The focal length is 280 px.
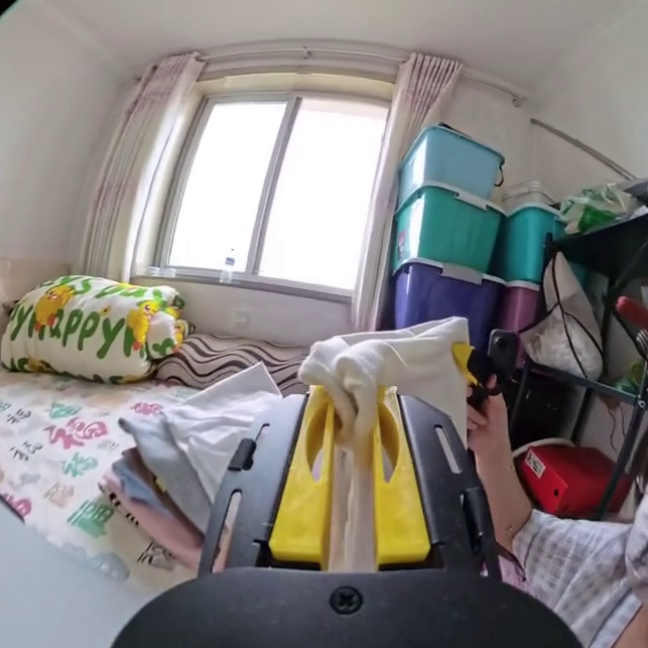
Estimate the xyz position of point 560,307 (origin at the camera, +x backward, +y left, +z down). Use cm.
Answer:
(-74.1, -78.3, -9.3)

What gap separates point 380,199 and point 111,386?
1692 millimetres

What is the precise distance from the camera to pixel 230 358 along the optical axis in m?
1.450

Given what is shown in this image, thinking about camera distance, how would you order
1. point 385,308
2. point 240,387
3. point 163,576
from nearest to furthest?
point 163,576
point 240,387
point 385,308

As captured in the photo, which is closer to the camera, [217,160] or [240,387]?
[240,387]

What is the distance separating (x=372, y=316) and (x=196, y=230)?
1.496 metres

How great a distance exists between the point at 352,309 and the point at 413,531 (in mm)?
1587

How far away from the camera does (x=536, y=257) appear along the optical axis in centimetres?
91.8

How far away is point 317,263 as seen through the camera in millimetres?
1916

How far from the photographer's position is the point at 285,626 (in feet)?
0.104

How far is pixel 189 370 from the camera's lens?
138.7cm

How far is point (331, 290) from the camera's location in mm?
1781

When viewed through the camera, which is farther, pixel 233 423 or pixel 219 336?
pixel 219 336

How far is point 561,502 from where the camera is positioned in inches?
20.70

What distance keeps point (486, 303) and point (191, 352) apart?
1.447 metres

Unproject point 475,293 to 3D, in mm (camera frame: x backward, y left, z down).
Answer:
(-1014, -586, -138)

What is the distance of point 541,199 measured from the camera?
3.859ft

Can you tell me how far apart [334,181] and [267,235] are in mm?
589

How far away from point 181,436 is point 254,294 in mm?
1315

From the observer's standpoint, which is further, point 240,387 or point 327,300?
point 327,300

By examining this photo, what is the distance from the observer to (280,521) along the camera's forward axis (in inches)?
2.39

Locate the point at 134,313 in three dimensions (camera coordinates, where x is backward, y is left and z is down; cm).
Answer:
(-123.8, 93.0, -8.6)

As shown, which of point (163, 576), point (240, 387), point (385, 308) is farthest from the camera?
point (385, 308)
